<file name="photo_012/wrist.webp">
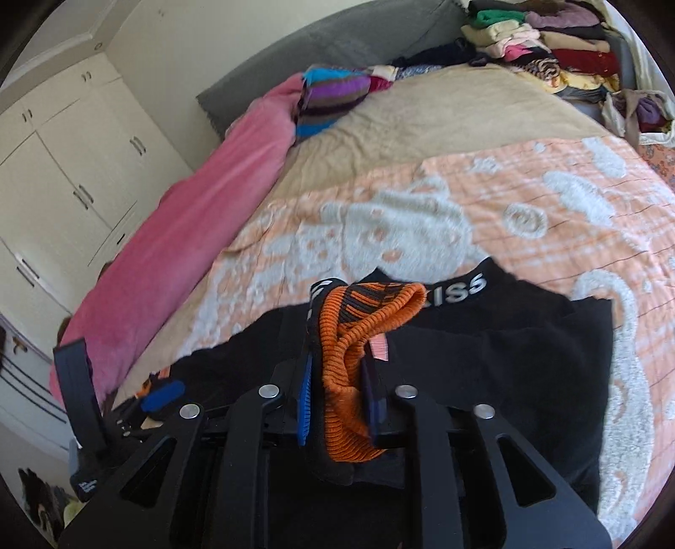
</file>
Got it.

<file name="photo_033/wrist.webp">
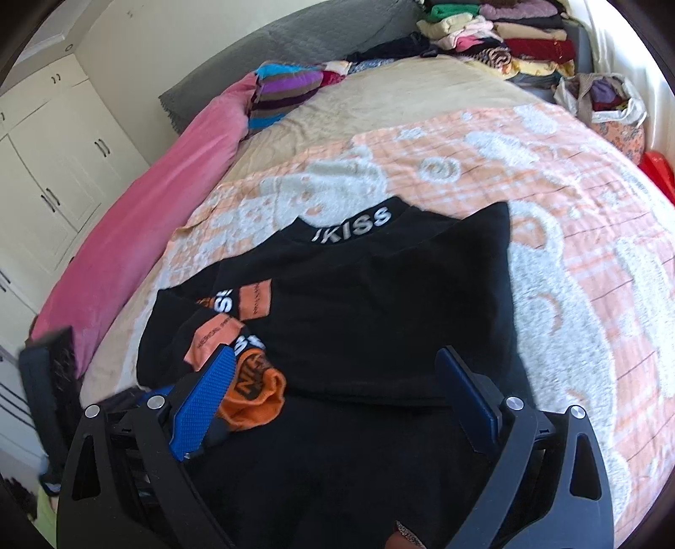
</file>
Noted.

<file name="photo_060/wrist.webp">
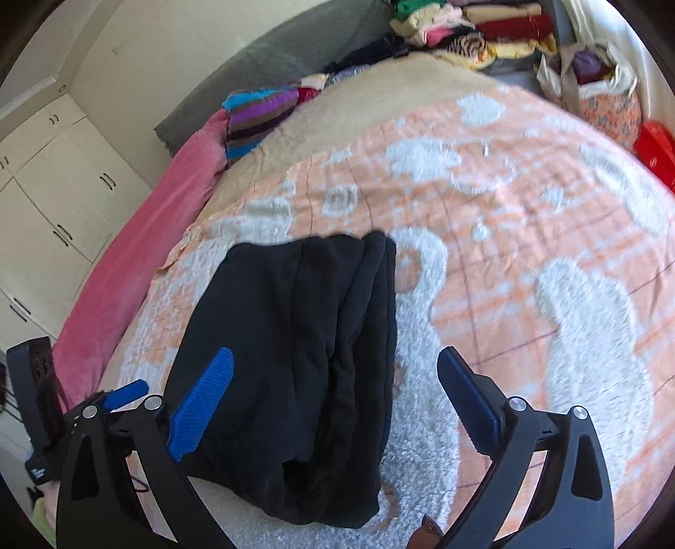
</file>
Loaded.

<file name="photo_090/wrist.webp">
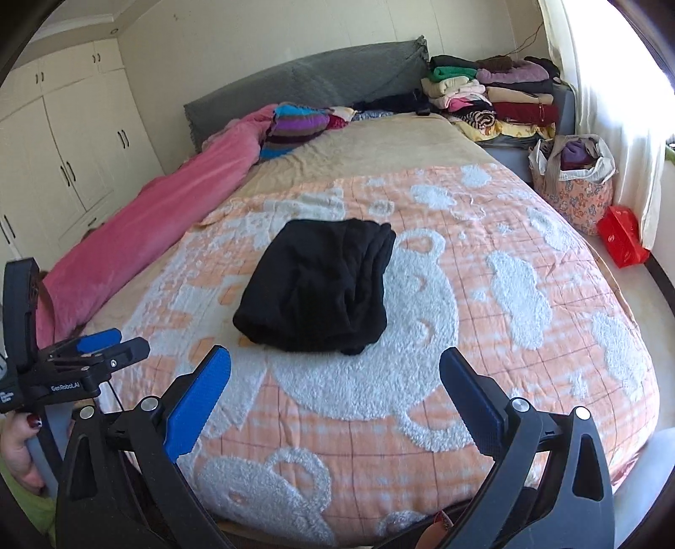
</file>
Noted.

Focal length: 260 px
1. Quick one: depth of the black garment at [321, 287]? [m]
0.306 m
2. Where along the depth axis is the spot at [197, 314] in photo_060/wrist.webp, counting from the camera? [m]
0.219 m
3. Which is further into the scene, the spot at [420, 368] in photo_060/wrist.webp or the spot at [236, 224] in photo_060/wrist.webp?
the spot at [236, 224] in photo_060/wrist.webp
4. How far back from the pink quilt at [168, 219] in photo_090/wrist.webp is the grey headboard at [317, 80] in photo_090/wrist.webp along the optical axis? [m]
0.884 m
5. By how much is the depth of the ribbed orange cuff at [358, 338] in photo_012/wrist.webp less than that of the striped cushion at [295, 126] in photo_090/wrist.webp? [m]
1.024 m
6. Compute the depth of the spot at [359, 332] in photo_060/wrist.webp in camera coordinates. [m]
0.168 m
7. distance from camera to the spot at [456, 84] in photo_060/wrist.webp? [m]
0.441 m
